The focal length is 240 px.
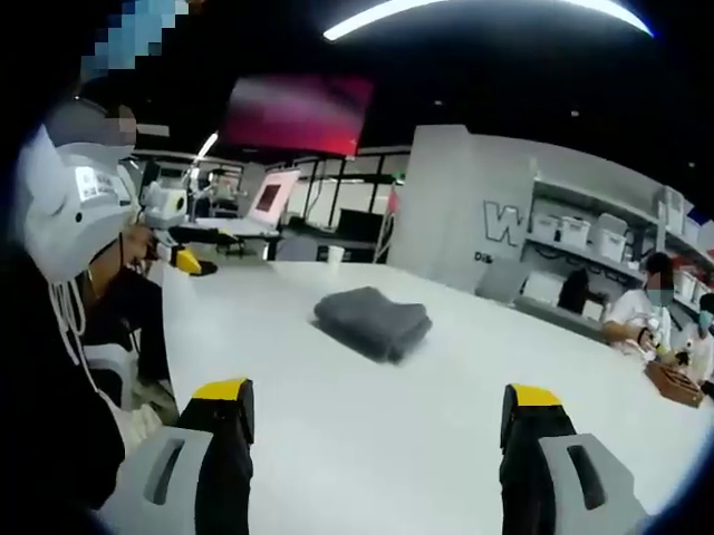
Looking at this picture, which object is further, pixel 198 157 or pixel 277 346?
pixel 198 157

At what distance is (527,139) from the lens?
2202mm

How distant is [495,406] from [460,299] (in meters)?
0.72

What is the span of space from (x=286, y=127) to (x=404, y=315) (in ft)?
2.49

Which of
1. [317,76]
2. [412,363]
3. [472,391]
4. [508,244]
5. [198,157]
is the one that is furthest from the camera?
[198,157]

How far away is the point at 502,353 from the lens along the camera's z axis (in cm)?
47.2

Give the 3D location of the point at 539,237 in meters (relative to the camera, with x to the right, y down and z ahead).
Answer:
(1.637, -0.376, 1.835)

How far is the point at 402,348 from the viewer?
39.2 centimetres

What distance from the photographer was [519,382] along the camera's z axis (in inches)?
13.72

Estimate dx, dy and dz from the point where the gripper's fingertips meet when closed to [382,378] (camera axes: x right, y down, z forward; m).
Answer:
(0.008, 0.093, 0.196)

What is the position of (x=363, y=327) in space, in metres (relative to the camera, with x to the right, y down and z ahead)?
(-0.010, 0.087, 0.404)

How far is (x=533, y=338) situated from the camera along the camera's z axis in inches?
24.32

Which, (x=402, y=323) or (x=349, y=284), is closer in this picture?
(x=402, y=323)

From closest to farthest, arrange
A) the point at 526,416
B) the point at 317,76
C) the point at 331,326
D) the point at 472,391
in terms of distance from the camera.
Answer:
the point at 526,416 → the point at 472,391 → the point at 331,326 → the point at 317,76

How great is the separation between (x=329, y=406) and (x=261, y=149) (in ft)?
2.88

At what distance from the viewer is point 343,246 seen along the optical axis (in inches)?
111.13

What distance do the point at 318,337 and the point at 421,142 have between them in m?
3.49

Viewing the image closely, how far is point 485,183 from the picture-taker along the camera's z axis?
2.65 metres

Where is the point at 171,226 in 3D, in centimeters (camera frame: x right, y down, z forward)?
(-33.4, -8.5, 29.0)

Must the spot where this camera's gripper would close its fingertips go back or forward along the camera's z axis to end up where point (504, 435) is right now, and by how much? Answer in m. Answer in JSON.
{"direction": "back", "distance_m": 0.060}

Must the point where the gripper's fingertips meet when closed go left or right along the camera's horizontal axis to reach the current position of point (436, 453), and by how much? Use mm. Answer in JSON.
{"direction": "right", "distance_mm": 61}

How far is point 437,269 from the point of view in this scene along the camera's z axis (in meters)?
3.05

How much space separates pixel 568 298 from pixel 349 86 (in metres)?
2.61

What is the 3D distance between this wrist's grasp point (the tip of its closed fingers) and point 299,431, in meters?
0.15

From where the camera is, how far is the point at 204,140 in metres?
3.83

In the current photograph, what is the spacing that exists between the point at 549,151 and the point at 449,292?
271.5 centimetres
